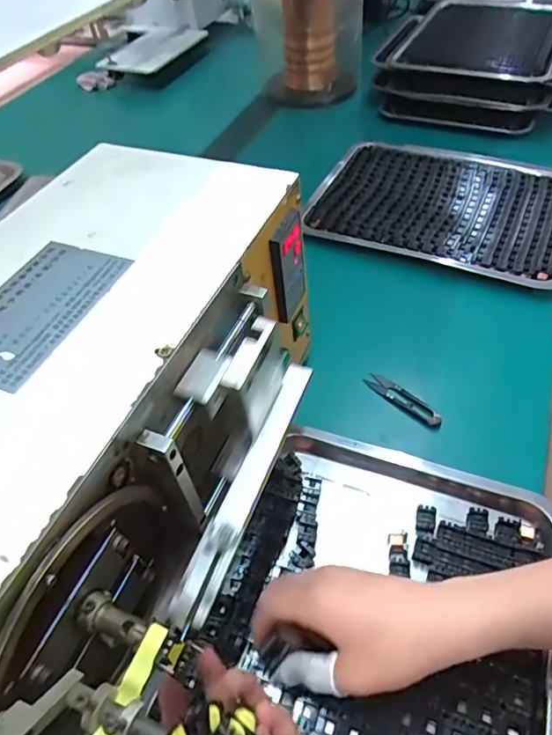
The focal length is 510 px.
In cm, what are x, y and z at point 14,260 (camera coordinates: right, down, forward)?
(-20.2, -8.3, 40.0)

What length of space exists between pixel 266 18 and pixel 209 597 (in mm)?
1091

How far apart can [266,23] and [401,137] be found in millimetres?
367

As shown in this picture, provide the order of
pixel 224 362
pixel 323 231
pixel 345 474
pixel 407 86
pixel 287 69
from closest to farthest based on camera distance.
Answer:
1. pixel 224 362
2. pixel 345 474
3. pixel 323 231
4. pixel 407 86
5. pixel 287 69

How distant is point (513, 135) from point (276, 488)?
79.3cm

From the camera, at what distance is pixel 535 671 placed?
0.395 meters

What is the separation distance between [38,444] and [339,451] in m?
0.312

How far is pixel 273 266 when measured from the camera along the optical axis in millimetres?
429

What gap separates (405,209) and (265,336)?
50.8 centimetres

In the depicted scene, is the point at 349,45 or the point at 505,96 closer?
the point at 505,96

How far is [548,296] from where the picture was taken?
2.096ft

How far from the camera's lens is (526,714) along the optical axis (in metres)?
0.374

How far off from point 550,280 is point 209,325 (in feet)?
1.604

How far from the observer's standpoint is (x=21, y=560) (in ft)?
0.814

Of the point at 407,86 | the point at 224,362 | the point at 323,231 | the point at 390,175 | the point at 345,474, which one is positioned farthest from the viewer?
the point at 407,86

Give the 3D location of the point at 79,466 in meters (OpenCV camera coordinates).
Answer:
(-0.103, 0.052, 0.275)

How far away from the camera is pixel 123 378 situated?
12.33 inches

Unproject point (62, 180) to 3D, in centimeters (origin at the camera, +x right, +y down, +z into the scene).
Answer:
(-19.3, -16.9, 46.3)

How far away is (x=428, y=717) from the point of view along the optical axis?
38.5cm

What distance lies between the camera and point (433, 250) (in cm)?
69.6

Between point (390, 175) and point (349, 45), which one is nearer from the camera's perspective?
point (390, 175)

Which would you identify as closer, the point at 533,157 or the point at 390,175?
the point at 390,175

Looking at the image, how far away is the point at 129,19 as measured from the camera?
1.332m
